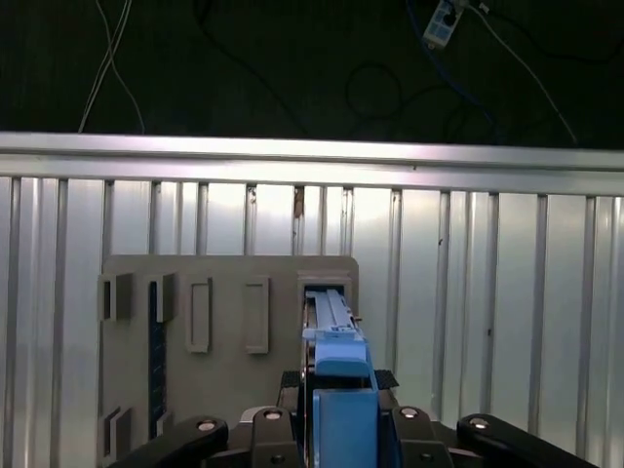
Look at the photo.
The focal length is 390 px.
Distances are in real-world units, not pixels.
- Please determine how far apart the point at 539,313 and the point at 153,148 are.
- Roughly 13.7 inches
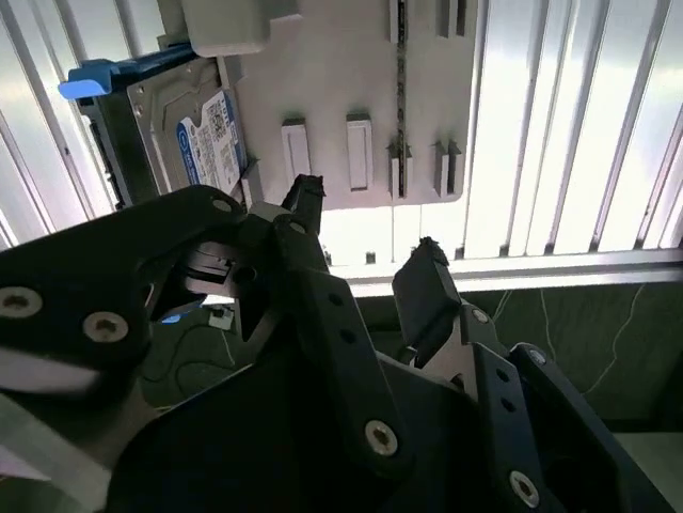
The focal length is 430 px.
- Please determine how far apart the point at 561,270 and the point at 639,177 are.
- Roughly 3.9 inches
